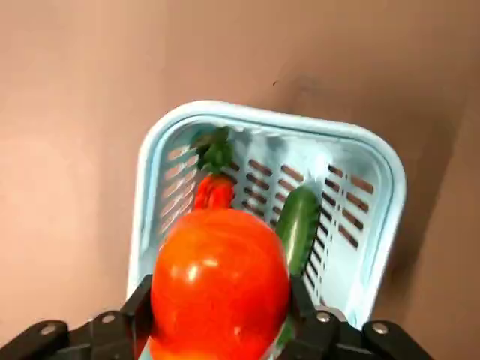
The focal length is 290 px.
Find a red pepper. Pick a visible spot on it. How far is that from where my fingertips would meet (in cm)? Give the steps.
Where the fingertips would meet: pixel (225, 283), depth: about 15.6 cm
Red pepper: pixel (215, 187), depth: about 33.2 cm
Forward = object depth - fingertip depth = 33.2 - 15.6 = 17.6 cm
Right of the fingertips: about -2.0 cm
Down from the fingertips: about -4.7 cm
Total distance = sqrt(forward^2 + right^2 + down^2) = sqrt(17.6^2 + (-2.0)^2 + (-4.7)^2) = 18.3 cm
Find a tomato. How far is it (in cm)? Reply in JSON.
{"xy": [220, 283], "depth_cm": 11.9}
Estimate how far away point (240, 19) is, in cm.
32.9
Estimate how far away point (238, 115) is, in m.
0.207
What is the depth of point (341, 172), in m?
0.305
